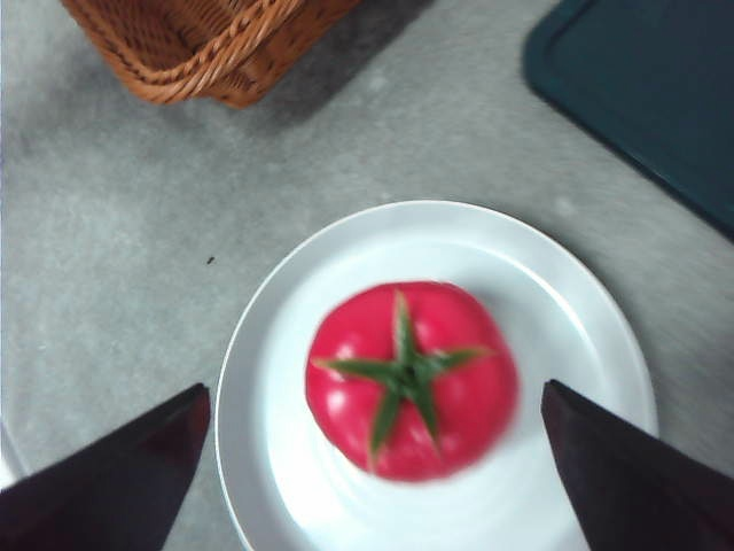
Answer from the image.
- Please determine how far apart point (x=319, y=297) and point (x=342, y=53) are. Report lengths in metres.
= 0.147
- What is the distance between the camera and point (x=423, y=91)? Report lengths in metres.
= 0.280
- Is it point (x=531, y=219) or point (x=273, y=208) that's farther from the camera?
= point (x=273, y=208)
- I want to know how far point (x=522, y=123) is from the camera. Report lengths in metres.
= 0.259
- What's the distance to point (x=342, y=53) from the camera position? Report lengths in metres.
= 0.302
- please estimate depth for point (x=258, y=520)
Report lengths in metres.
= 0.230
